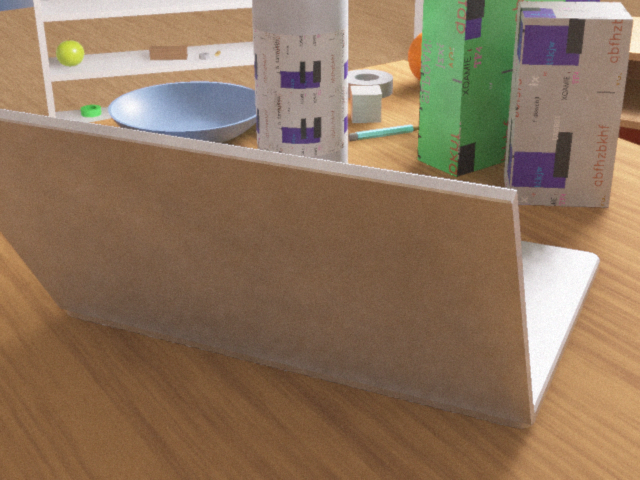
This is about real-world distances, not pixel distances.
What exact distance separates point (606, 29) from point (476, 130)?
0.17m

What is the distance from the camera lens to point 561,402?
0.63 metres

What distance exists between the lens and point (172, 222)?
21.77 inches

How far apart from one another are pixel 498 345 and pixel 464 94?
451mm

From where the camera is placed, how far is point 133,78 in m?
4.10

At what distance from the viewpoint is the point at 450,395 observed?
23.73 inches

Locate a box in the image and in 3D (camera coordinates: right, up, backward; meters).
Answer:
(566,101), at (0.217, 0.122, -0.860)

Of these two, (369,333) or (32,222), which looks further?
(32,222)

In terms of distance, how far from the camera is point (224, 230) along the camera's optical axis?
53.8 cm

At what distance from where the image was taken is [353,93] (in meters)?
1.11

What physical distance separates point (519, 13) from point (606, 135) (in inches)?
5.27

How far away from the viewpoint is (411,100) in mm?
1192

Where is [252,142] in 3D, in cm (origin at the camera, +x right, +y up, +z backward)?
(-7.4, 10.6, -106.4)

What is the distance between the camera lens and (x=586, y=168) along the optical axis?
0.89m

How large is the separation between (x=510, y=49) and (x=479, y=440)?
479mm

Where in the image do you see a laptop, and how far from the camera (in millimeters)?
(295,262), 538 millimeters

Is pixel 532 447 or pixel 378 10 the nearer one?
pixel 532 447

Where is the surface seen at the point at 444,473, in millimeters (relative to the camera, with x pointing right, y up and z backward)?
(72, -135, -566)

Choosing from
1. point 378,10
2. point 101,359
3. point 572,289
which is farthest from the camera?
point 378,10
